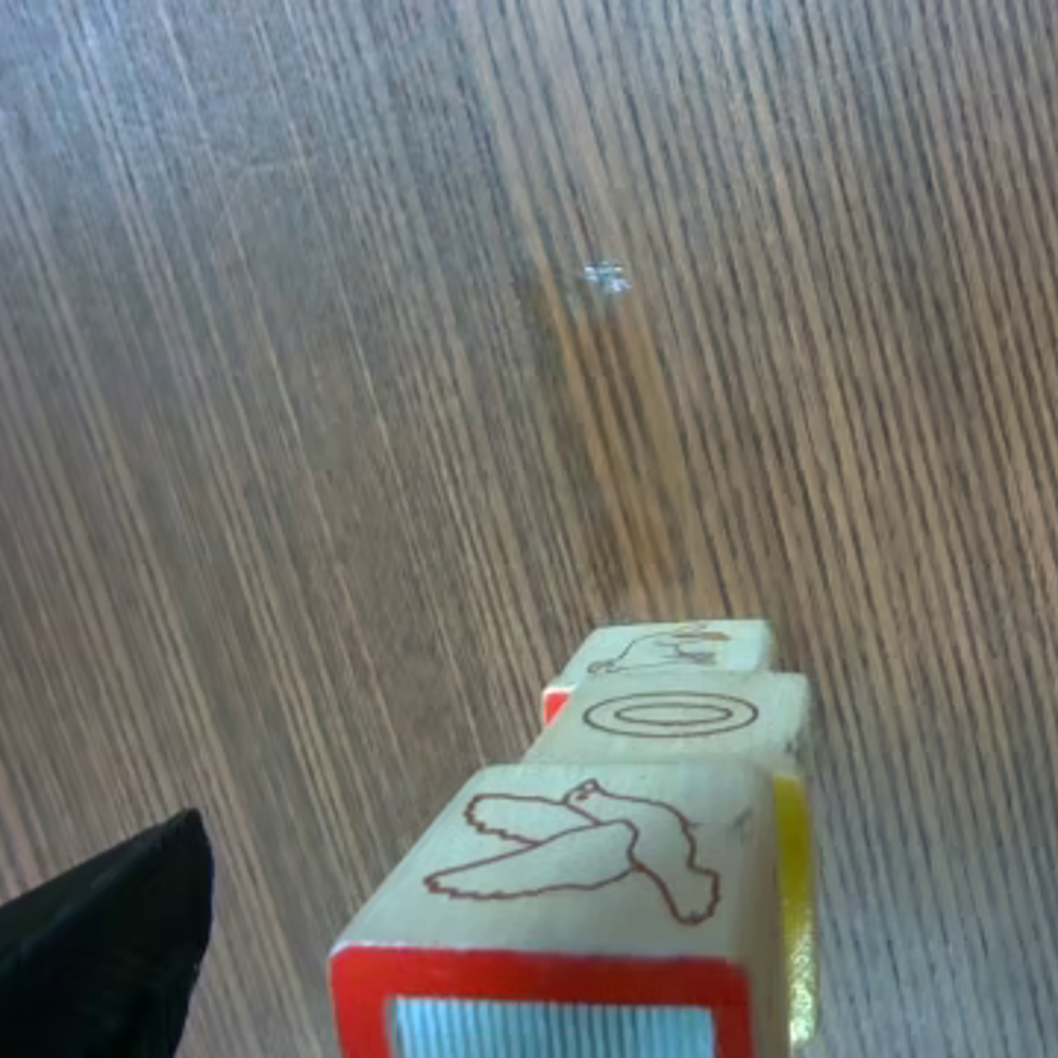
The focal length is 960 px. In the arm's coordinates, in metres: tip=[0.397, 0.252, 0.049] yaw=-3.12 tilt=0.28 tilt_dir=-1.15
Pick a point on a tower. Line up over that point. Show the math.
Tower: at (624, 809)
Spot straight below the gripper: (711, 681)
Offset right in the picture ≈ -0.003 m
Offset up in the picture ≈ 0.013 m (measured in the arm's xy plane; from this camera angle, the point appears below the landing spot)
Picture right, in the arm's axes = (cos(yaw), sin(yaw)) = (cos(-3.12), sin(-3.12)) = (-1.000, -0.022)
Picture up, in the arm's axes = (-sin(yaw), cos(yaw)) = (0.022, -1.000)
Move = offset right × picture right + offset up × picture up = -0.003 × (-1.000, -0.022) + 0.013 × (0.022, -1.000) = (0.003, -0.013) m
New position = tip + move = (0.397, 0.252) + (0.003, -0.013) = (0.400, 0.239) m
Length of the move = √(0.003² + (-0.013)²) = 0.013 m
Lined up before moving (within 0.02 m)? 0.013 < 0.02, so yes
